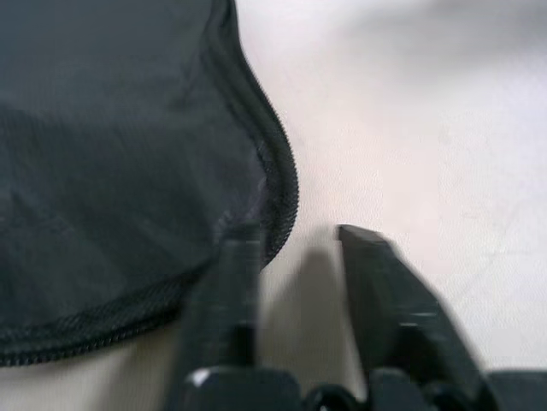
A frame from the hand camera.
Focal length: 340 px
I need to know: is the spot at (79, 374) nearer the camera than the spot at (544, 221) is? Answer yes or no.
yes

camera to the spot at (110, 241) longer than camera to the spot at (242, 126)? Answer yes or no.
no

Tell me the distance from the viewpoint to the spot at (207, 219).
around 3.9 inches

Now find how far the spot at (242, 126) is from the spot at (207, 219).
around 1.5 inches

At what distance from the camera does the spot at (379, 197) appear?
around 5.0 inches

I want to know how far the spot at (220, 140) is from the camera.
around 4.4 inches

